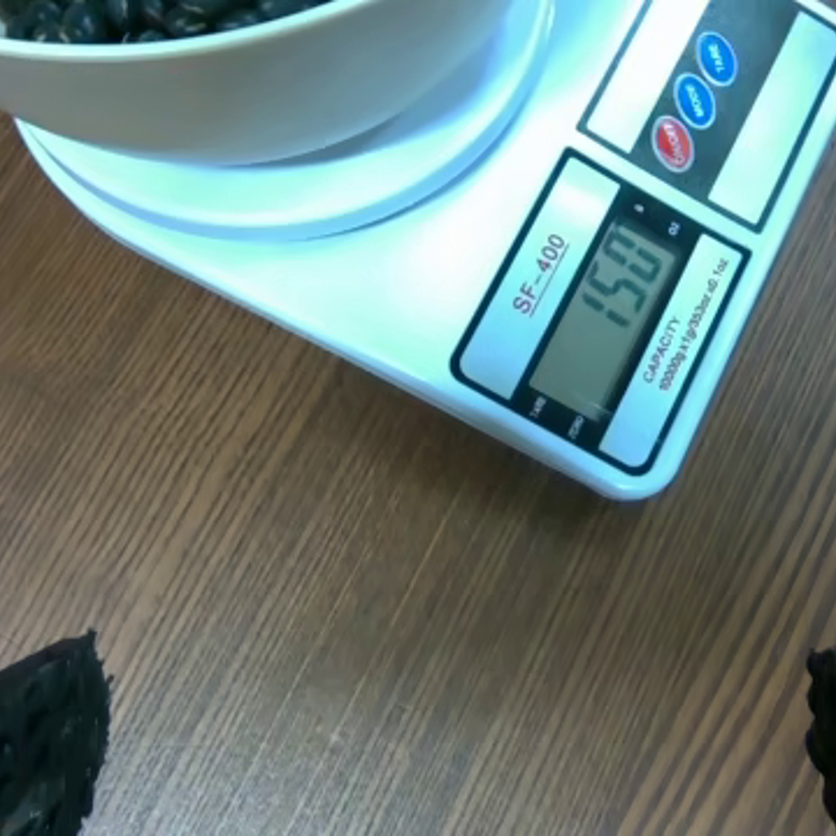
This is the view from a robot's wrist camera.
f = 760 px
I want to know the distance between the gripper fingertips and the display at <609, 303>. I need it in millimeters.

118 mm

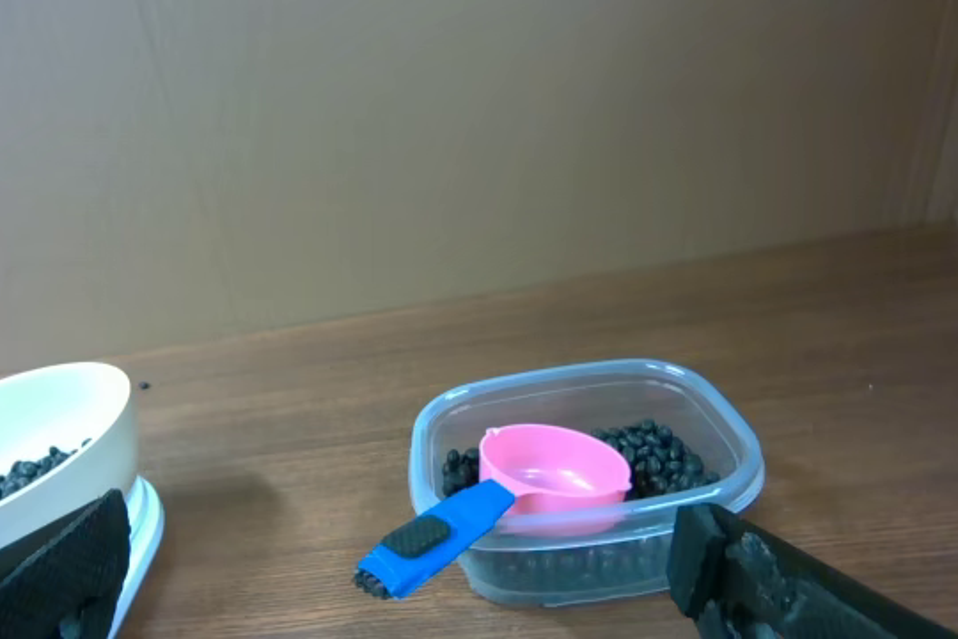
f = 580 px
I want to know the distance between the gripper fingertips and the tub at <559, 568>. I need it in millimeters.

189 mm

